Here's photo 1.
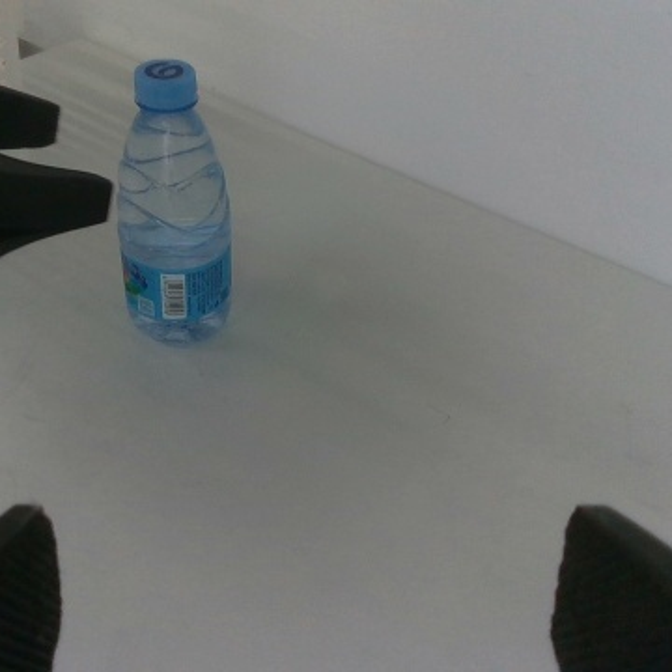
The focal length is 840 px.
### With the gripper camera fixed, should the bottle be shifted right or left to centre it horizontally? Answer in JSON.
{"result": "right"}

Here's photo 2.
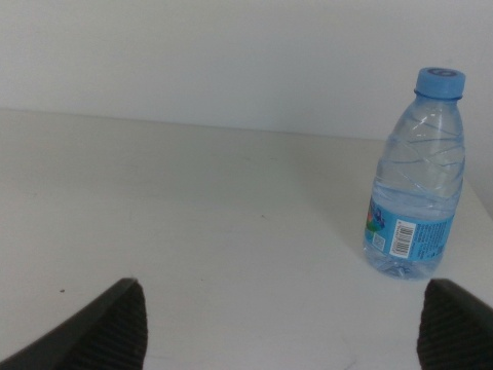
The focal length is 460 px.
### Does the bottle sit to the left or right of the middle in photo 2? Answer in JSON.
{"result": "right"}

